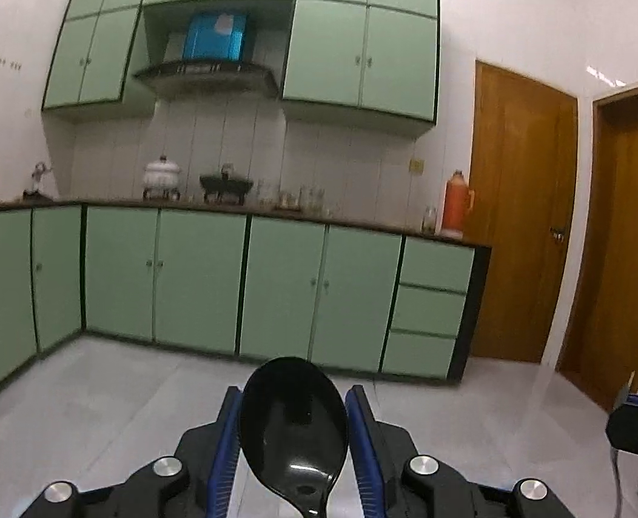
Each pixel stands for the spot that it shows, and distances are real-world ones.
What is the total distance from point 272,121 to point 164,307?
49.94 inches

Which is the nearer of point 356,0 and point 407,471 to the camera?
point 407,471

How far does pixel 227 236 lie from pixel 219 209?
133mm

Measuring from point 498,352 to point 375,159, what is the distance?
1562 mm

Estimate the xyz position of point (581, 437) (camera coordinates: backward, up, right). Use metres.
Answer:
(-1.348, -0.831, 1.333)

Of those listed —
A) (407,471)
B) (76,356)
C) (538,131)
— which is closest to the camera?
(407,471)

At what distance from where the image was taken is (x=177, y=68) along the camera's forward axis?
1.683 meters

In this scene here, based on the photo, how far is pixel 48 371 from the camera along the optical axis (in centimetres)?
133.0

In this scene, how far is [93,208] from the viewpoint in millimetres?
1703

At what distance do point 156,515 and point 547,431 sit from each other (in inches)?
76.43

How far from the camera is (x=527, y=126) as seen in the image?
2145 mm

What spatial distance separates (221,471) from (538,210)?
8.756ft

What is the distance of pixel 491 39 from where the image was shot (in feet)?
6.782

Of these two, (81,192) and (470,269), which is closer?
(470,269)

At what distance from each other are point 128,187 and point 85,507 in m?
2.523

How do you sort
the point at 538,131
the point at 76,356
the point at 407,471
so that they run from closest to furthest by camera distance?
1. the point at 407,471
2. the point at 76,356
3. the point at 538,131

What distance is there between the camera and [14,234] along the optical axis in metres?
1.164

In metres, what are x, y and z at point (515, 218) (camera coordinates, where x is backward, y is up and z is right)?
(-2.234, 0.299, 1.314)

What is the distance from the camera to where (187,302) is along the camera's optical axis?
177.0cm

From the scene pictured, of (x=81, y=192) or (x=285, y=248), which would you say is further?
(x=81, y=192)

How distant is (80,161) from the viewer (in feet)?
7.155

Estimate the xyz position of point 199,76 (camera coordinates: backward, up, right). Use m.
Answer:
(-1.744, 0.992, -0.614)

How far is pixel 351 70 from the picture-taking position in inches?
66.98
